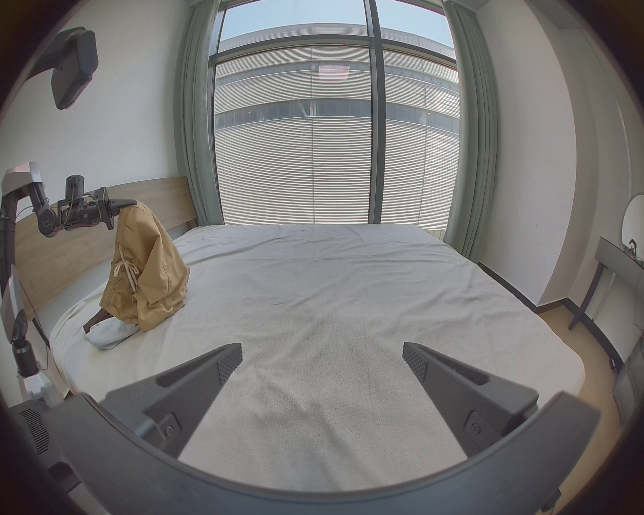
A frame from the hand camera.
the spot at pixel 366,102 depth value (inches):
44.4
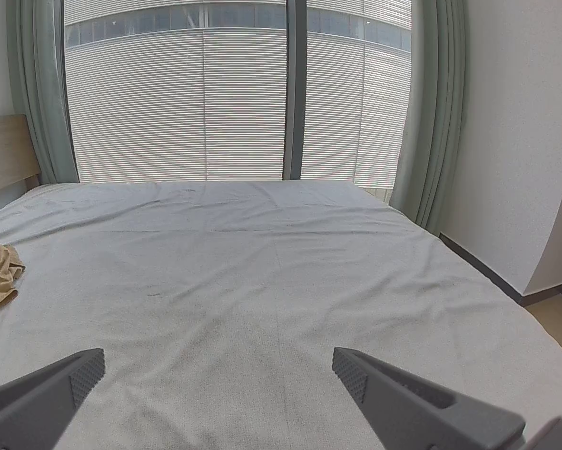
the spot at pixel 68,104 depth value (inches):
42.0
